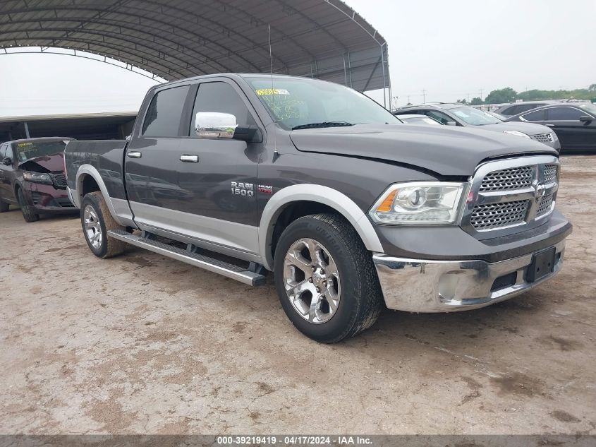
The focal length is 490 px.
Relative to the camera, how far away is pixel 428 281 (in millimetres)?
2688

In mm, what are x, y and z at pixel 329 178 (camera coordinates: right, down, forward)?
(192, -279, 3012)

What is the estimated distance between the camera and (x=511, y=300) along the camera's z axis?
148 inches

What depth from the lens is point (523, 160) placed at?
9.68 ft

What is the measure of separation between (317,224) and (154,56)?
32279 millimetres

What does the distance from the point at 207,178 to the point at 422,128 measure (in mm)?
1704

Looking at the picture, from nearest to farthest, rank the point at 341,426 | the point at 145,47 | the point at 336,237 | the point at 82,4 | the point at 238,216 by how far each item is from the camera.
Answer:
1. the point at 341,426
2. the point at 336,237
3. the point at 238,216
4. the point at 82,4
5. the point at 145,47

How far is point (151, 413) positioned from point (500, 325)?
2308 mm

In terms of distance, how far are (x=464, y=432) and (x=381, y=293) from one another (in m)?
0.92

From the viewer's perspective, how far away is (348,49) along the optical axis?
85.1ft

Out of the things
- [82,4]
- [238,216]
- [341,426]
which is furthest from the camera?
[82,4]

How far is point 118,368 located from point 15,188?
325 inches

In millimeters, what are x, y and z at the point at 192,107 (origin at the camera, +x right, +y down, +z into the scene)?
(-937, -1024, 4320)

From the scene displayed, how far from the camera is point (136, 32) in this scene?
27.9 meters

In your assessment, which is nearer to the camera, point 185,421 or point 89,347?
point 185,421

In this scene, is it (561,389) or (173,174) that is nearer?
(561,389)

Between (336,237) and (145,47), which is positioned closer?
(336,237)

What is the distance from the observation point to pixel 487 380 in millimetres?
2668

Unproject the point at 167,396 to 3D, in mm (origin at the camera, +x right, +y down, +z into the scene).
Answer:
(-722, 957, 2701)

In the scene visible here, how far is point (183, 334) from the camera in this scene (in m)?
3.52

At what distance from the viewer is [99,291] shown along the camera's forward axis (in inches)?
181

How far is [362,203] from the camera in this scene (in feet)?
9.28

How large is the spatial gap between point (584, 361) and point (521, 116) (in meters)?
11.9
